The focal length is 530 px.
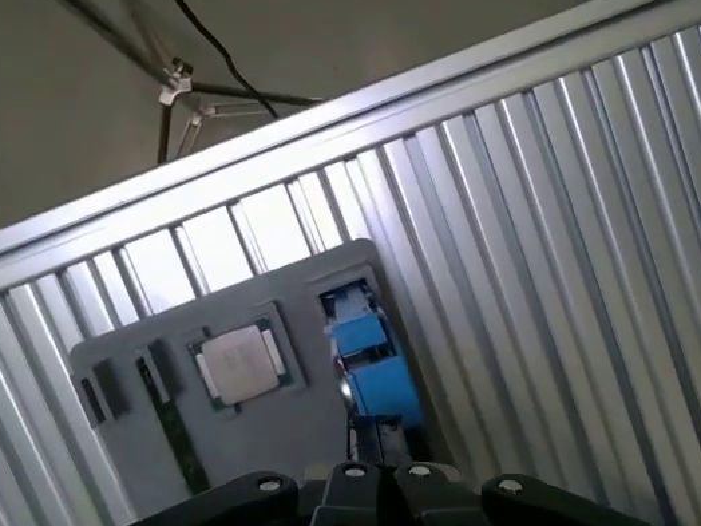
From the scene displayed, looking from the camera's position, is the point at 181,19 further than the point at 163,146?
Yes

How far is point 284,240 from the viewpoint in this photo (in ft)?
1.098

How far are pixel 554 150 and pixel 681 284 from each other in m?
0.123

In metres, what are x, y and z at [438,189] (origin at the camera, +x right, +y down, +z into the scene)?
(0.055, -0.047, 0.340)

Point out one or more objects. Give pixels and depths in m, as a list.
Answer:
- chip (242,360): 0.316 m

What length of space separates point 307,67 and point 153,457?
0.940 m

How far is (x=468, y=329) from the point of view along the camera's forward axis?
345mm

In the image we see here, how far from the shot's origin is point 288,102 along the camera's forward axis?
1064mm

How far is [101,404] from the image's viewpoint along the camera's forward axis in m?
0.303

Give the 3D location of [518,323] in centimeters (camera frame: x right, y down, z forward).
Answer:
(10.9, 3.9, 34.7)

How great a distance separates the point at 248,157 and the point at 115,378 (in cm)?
16.0

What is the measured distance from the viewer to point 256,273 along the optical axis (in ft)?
1.098

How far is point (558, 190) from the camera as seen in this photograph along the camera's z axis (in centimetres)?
34.9

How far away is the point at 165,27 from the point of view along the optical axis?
1090mm

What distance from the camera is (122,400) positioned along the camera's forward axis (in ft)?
1.052

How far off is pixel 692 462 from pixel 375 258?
10.12 inches

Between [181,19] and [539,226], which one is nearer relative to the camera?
[539,226]

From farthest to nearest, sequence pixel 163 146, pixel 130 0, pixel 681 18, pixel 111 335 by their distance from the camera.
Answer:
pixel 130 0, pixel 163 146, pixel 681 18, pixel 111 335
